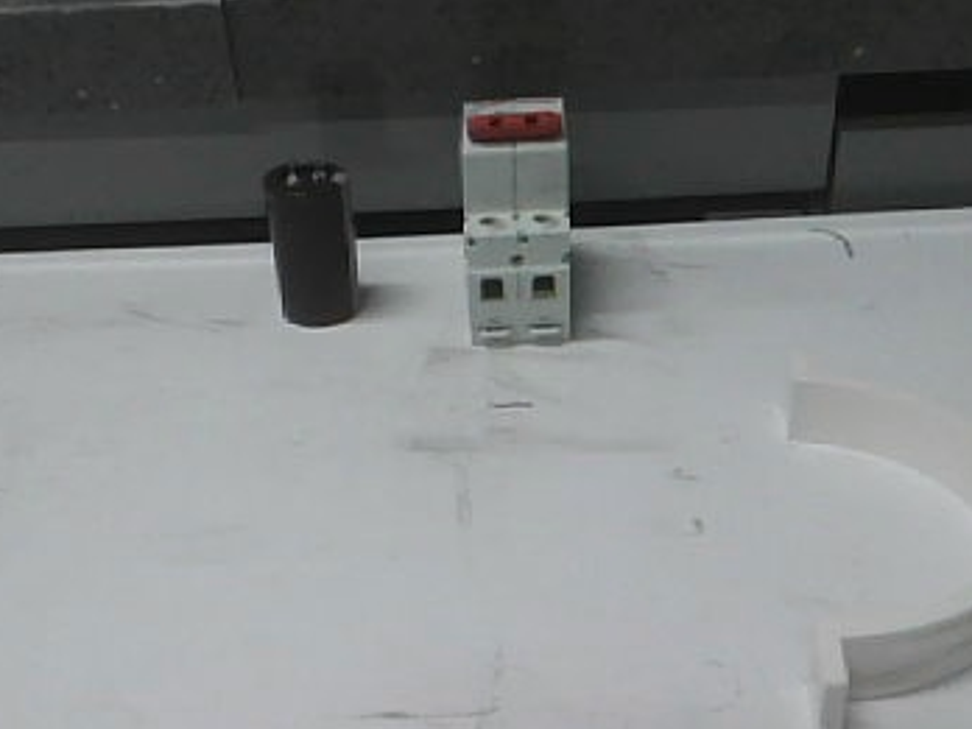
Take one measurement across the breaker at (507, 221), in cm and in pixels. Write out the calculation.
True size ≈ 3.4 cm
Opposite edges: (464, 223), (567, 219)
Size in pixels = √((567 - 464)² + (223 - 219)²) = 103 px
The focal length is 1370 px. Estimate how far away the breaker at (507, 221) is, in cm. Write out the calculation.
Depth = focal length × true size / size in pixels = 1370 × 3.4 / 103 = 45.2 cm
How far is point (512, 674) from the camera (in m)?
0.347
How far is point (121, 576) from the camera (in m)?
0.389
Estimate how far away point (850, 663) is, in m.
0.326
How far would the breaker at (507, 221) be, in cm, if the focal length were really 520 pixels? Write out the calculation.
Depth = focal length × true size / size in pixels = 520 × 3.4 / 103 = 17.2 cm
